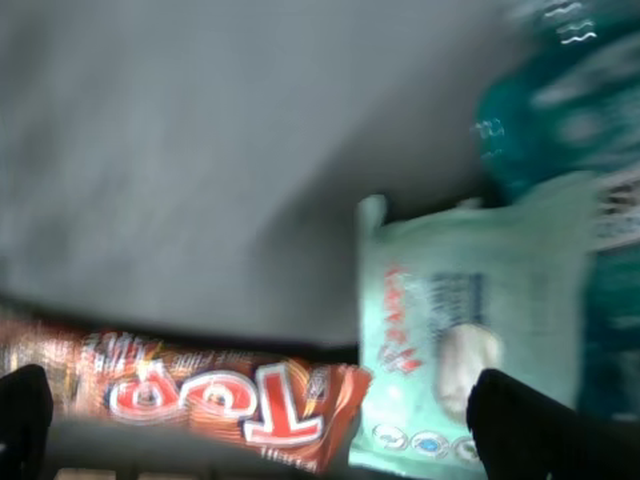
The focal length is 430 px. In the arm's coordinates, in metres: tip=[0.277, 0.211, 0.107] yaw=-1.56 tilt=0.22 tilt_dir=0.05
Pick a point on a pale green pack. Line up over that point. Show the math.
Pale green pack: pixel (450, 320)
Where the gripper would land: (259, 271)
Offset right in the image ≈ 0.068 m
Offset up in the image ≈ -0.009 m
Image right, in the arm's axes = (cos(yaw), sin(yaw)) = (cos(-1.56), sin(-1.56)) = (0.011, -1.000)
Image up, in the arm's axes = (-sin(yaw), cos(yaw)) = (1.000, 0.011)
Move = offset right * image right + offset up * image up = 0.068 * (0.011, -1.000) + (-0.009) * (1.000, 0.011) = (-0.008, -0.068) m
New position = tip + move = (0.277, 0.211) + (-0.008, -0.068) = (0.269, 0.143) m
Distance to move = sqrt((-0.008)^2 + (-0.068)^2) = 0.068 m
Lined up to begin with (within 0.02 m)? 0.068 >= 0.02, so no
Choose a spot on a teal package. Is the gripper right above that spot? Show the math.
Teal package: pixel (602, 108)
Where the gripper would land: (259, 271)
Offset right in the image ≈ 0.102 m
Offset up in the image ≈ 0.064 m
Image right, in the arm's axes = (cos(yaw), sin(yaw)) = (cos(-1.56), sin(-1.56)) = (0.011, -1.000)
Image up, in the arm's axes = (-sin(yaw), cos(yaw)) = (1.000, 0.011)
Move = offset right * image right + offset up * image up = 0.102 * (0.011, -1.000) + 0.064 * (1.000, 0.011) = (0.065, -0.101) m
New position = tip + move = (0.277, 0.211) + (0.065, -0.101) = (0.342, 0.110) m
Distance to move = sqrt(0.065^2 + (-0.101)^2) = 0.120 m
Lined up (within 0.02 m)? 0.120 >= 0.02, so no
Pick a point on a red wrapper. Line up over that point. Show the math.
Red wrapper: pixel (190, 392)
Where the gripper would land: (259, 271)
Offset right in the image ≈ -0.029 m
Offset up in the image ≈ -0.052 m
Image right, in the arm's axes = (cos(yaw), sin(yaw)) = (cos(-1.56), sin(-1.56)) = (0.011, -1.000)
Image up, in the arm's axes = (-sin(yaw), cos(yaw)) = (1.000, 0.011)
Move = offset right * image right + offset up * image up = -0.029 * (0.011, -1.000) + (-0.052) * (1.000, 0.011) = (-0.052, 0.028) m
New position = tip + move = (0.277, 0.211) + (-0.052, 0.028) = (0.225, 0.239) m
Distance to move = sqrt((-0.052)^2 + 0.028^2) = 0.059 m
Lined up to begin with (within 0.02 m)? 0.059 >= 0.02, so no
